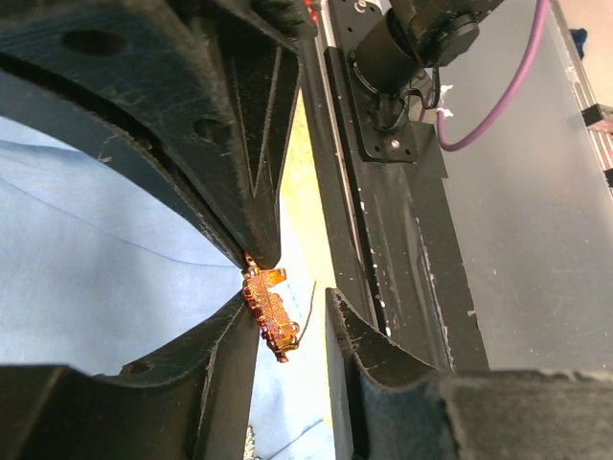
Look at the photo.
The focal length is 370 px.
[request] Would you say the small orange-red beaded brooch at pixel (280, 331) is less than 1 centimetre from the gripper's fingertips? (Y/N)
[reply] N
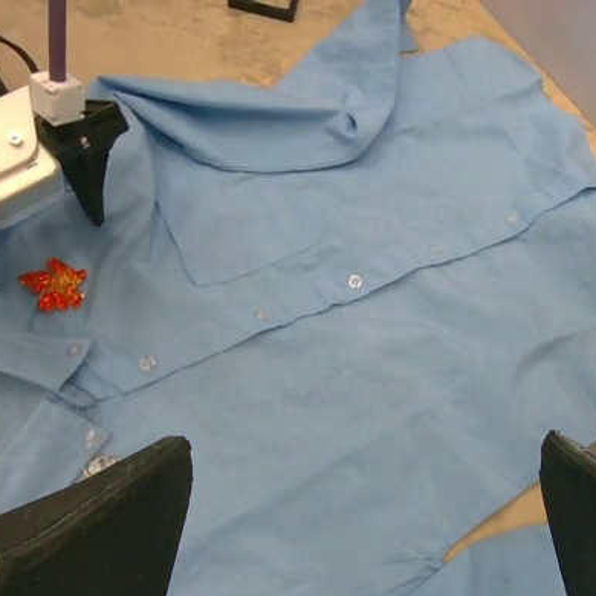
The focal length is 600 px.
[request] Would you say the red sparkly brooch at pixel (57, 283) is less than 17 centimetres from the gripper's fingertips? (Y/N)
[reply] N
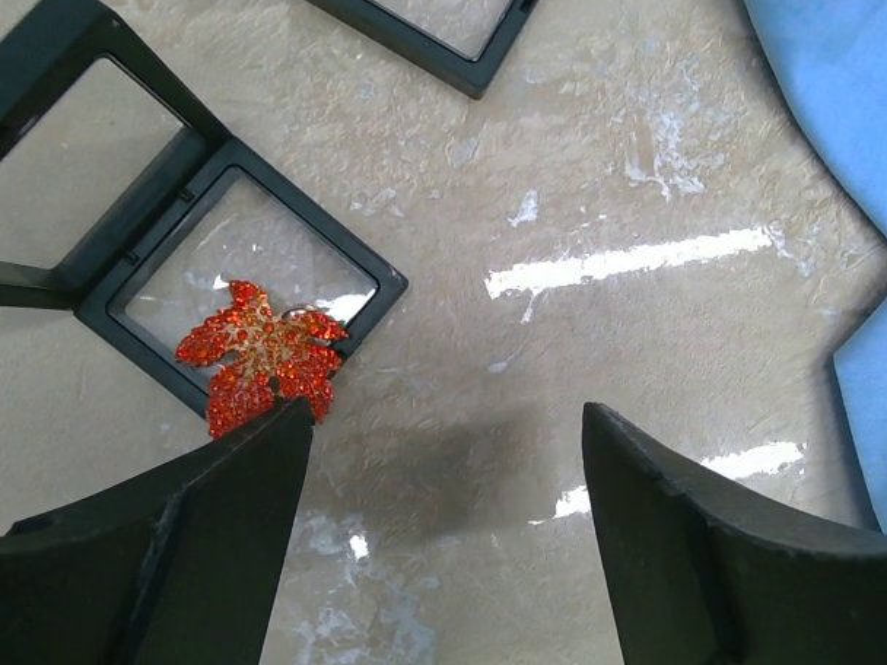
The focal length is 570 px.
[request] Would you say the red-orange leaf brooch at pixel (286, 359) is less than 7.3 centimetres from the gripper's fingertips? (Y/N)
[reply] Y
